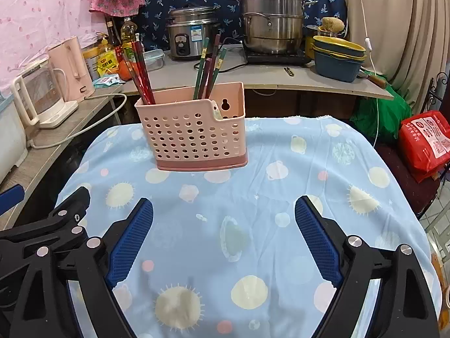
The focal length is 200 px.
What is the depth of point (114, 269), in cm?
5.9
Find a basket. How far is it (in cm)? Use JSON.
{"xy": [186, 137], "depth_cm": 35.0}
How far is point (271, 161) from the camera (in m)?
0.392
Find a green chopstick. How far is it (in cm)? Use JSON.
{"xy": [196, 88], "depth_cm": 35.3}
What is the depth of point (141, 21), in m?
1.036
